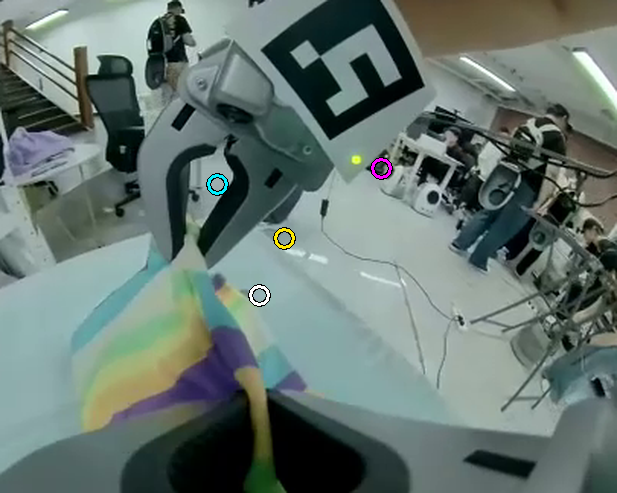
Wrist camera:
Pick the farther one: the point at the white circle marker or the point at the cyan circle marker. the point at the cyan circle marker
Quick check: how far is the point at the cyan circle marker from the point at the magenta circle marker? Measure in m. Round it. 3.0 m
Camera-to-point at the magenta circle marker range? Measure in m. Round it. 4.0 m
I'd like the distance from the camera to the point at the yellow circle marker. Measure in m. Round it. 1.7 m
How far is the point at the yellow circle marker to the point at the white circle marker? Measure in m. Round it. 1.3 m
